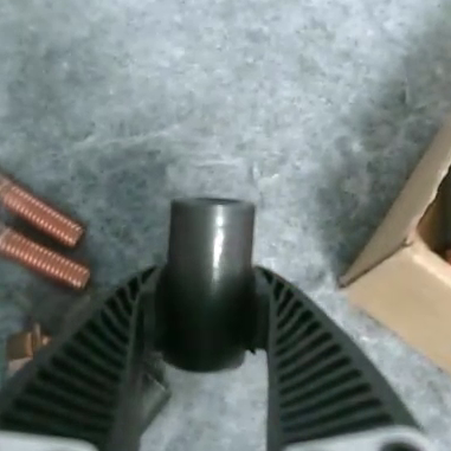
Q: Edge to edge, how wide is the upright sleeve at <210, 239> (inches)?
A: 0.9 inches.
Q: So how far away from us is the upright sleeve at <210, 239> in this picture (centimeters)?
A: 12.0 centimeters.
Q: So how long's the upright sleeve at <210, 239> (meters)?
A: 0.038 meters.
